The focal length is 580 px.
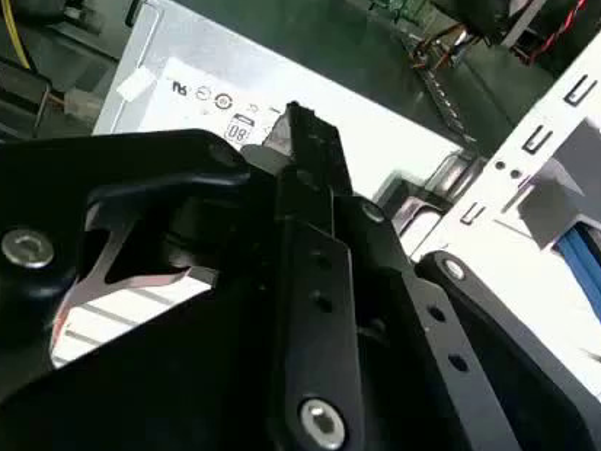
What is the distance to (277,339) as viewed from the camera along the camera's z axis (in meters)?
0.074

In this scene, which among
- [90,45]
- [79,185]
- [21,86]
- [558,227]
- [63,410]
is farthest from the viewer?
[558,227]

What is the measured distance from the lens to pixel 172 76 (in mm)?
208

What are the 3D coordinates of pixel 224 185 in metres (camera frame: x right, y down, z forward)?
(-0.014, -0.008, 0.107)

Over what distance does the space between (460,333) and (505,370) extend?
16 millimetres

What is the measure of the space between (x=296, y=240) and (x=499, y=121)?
0.181 metres

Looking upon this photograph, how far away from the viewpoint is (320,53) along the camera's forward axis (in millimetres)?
233

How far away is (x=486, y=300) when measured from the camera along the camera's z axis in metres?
0.113

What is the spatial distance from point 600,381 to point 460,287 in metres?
0.525

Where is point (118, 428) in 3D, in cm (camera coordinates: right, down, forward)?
(-1.9, 2.2, 6.2)

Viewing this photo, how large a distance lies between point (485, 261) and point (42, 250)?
0.437 meters

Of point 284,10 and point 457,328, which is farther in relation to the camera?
point 284,10

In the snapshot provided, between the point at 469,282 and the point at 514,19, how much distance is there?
0.410ft

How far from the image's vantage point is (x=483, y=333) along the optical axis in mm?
106

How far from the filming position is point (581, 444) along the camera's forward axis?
0.283ft

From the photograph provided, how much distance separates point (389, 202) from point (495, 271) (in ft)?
0.883

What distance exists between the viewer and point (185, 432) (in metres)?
0.065

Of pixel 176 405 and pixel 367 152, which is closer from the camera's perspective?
pixel 176 405

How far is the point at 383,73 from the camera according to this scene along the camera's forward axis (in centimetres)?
25.6

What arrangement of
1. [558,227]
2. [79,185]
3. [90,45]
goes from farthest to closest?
[558,227] > [90,45] > [79,185]

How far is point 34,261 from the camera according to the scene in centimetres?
7.1

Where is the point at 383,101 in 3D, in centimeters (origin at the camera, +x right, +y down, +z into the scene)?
(3.2, -4.8, 22.3)

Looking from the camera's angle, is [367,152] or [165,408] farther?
[367,152]
